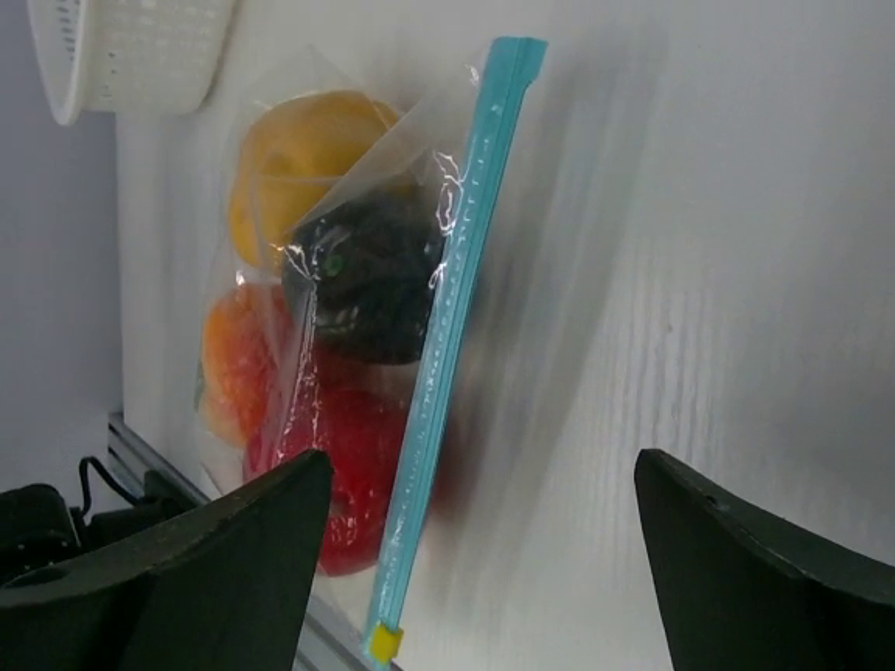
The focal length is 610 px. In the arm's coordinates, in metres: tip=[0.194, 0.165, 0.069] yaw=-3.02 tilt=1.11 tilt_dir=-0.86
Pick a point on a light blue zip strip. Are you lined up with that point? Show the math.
Light blue zip strip: pixel (516, 58)
Where the gripper would land if lowered vertically: (623, 439)
Gap right in the image ≈ -0.009 m
Gap up in the image ≈ 0.107 m
Image right, in the arm's axes = (cos(yaw), sin(yaw)) = (cos(-3.02), sin(-3.02)) = (-0.993, -0.121)
Image up, in the arm's axes = (-sin(yaw), cos(yaw)) = (0.121, -0.993)
Move = gap right × image right + gap up × image up = -0.009 × (-0.993, -0.121) + 0.107 × (0.121, -0.993) = (0.022, -0.105) m
Target = tip + move = (0.194, 0.165) + (0.022, -0.105) = (0.216, 0.060) m
Distance to move = √(0.022² + (-0.105)²) = 0.107 m
Lined up (within 0.02 m)? 0.107 ≥ 0.02, so no
